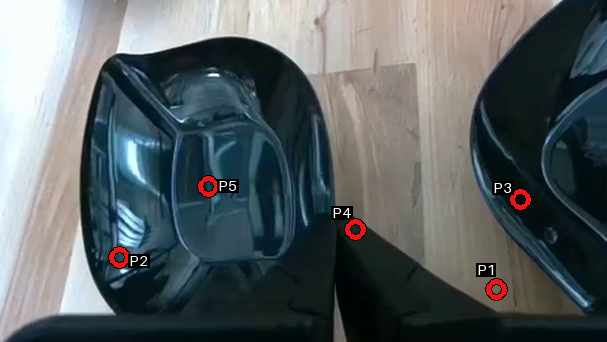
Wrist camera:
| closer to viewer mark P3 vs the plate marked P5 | mark P3 |
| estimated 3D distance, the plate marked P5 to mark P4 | 5.4 cm |
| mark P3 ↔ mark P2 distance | 11.3 cm |
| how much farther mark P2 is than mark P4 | 3.3 cm |
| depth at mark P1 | 10.9 cm |
